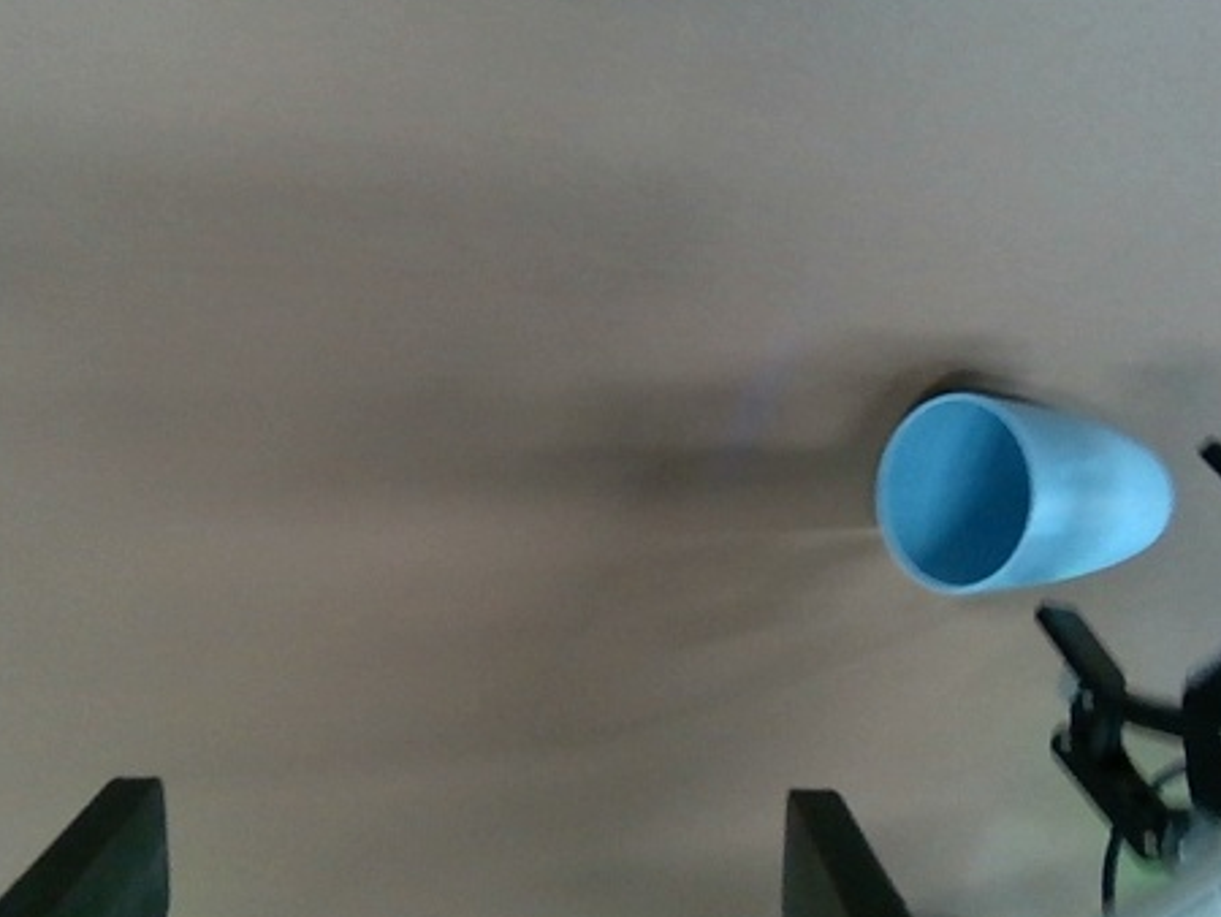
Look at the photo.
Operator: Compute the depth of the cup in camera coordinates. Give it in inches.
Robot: 16.5 in.
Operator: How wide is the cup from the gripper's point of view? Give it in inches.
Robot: Maybe 2.6 in.
